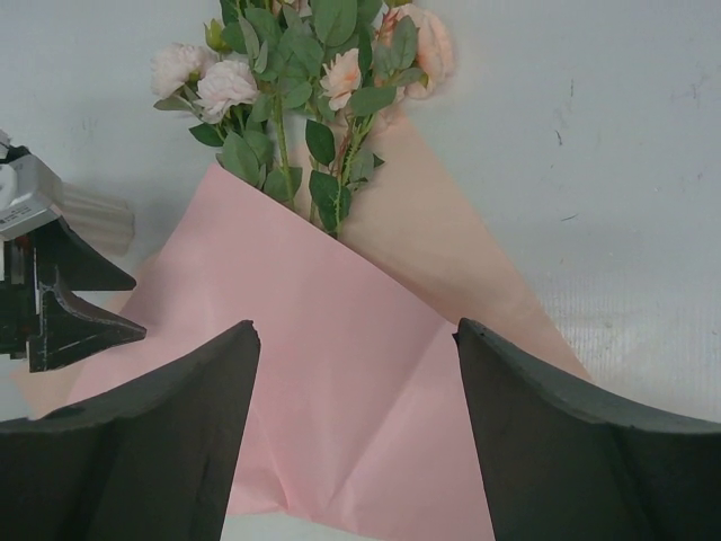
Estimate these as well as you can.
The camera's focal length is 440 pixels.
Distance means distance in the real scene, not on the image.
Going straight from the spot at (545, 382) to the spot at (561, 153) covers 0.330m.
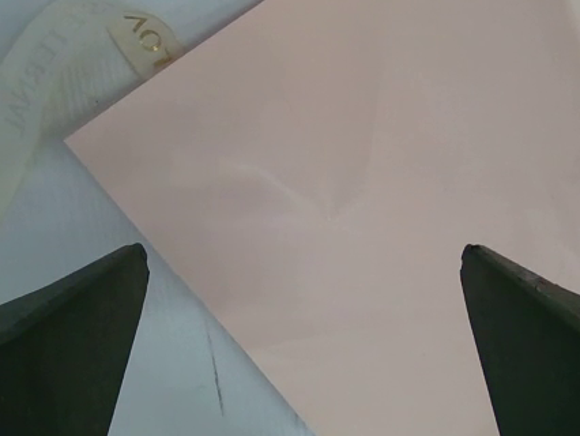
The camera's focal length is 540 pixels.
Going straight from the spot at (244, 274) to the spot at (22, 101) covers 0.129m.
